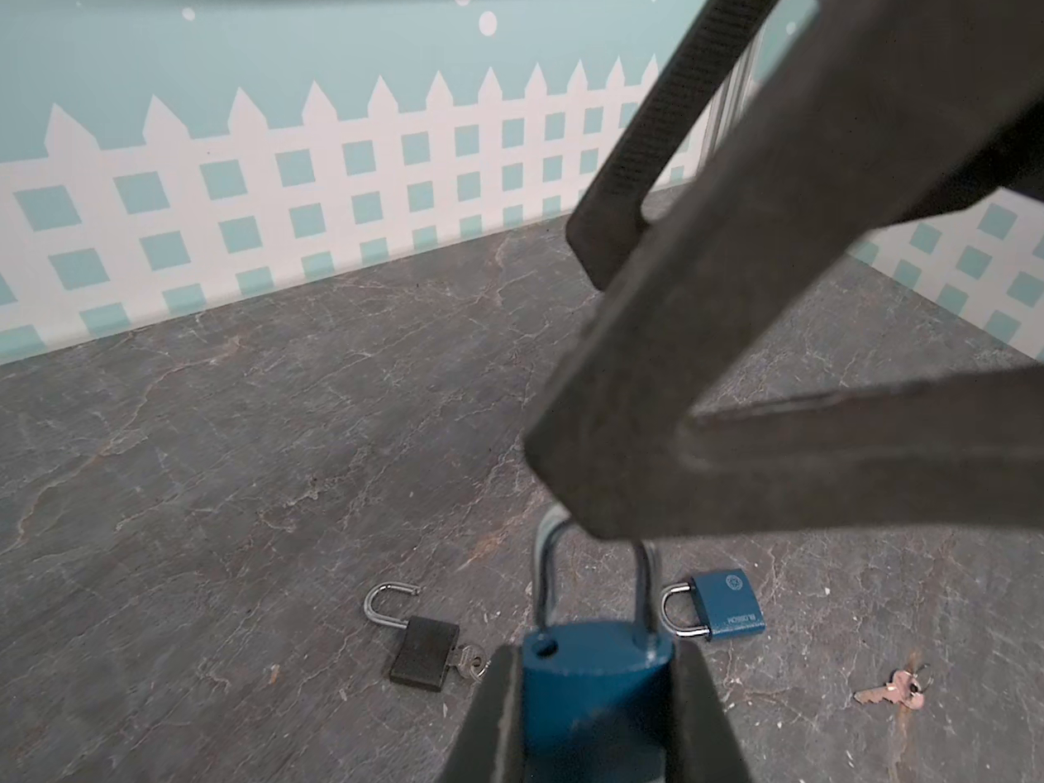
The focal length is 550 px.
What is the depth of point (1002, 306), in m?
0.643
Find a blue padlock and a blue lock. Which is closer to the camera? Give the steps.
Blue padlock: pixel (598, 696), depth ≈ 8.8 cm
Blue lock: pixel (724, 596), depth ≈ 34.0 cm
Comparison: 8.8 < 34.0
Closer: blue padlock
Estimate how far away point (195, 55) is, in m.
0.438
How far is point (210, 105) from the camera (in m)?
0.461
